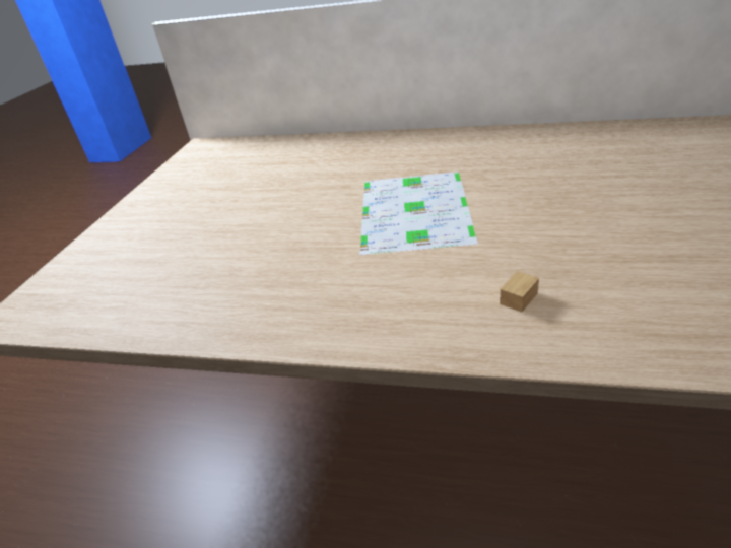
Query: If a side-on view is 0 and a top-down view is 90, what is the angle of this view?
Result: 35°
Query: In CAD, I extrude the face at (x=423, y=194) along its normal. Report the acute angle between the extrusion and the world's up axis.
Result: 0°
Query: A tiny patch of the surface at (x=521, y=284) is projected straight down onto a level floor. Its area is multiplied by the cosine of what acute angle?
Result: 0°
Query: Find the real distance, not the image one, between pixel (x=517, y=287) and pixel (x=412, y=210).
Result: 34.5 cm
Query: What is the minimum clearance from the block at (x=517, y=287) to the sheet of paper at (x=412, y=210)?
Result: 13.5 cm
